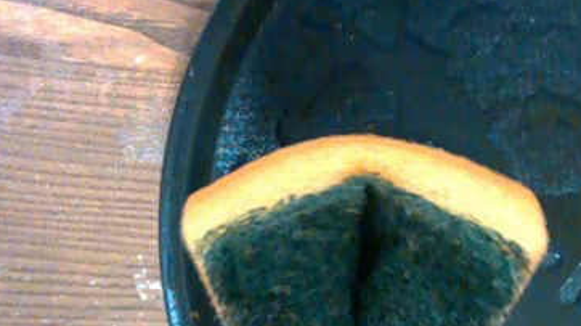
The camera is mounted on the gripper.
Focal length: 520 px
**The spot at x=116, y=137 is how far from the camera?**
8.4in

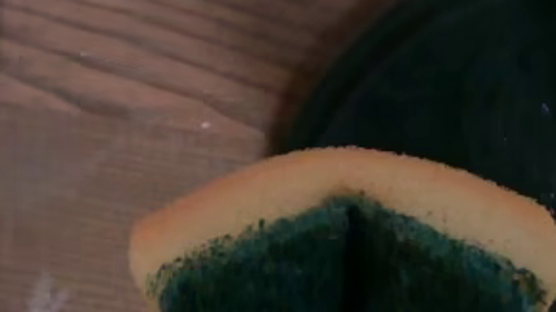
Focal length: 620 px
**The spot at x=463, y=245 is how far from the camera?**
2.4in

